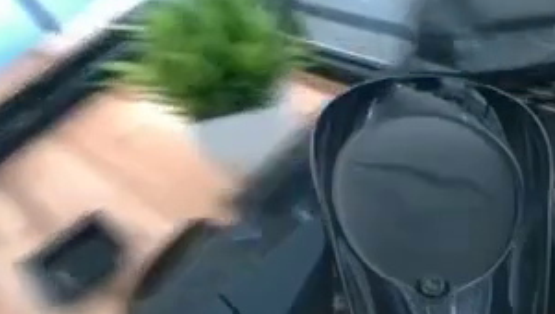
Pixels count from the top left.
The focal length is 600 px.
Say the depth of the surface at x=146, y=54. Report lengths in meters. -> 0.409 m.
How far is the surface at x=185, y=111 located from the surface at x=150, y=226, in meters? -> 0.104 m.
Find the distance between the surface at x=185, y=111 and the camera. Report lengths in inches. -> 16.4 in.
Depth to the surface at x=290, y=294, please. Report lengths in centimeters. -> 7.4 cm.
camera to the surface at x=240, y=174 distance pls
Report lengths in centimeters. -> 46.8 cm.
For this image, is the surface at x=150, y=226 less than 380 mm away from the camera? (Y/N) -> N.
